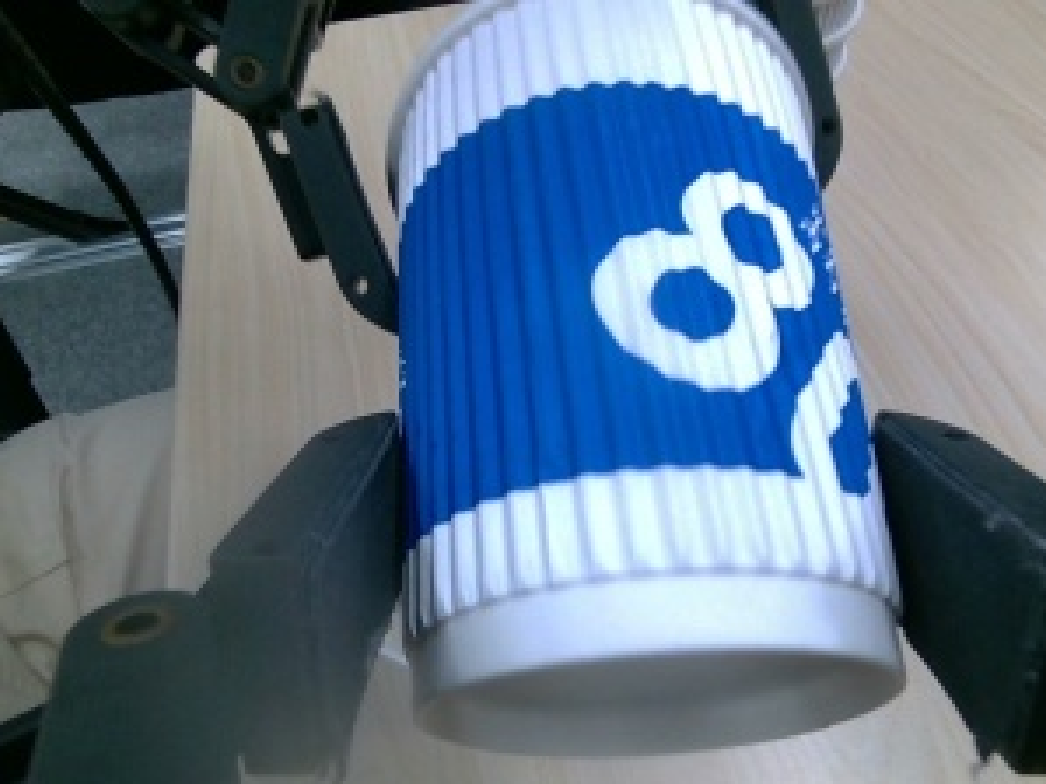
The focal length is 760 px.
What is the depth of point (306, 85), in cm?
50.1
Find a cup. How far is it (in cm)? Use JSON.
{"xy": [652, 593], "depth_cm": 6.3}
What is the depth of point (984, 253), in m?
0.394
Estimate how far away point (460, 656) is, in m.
0.068
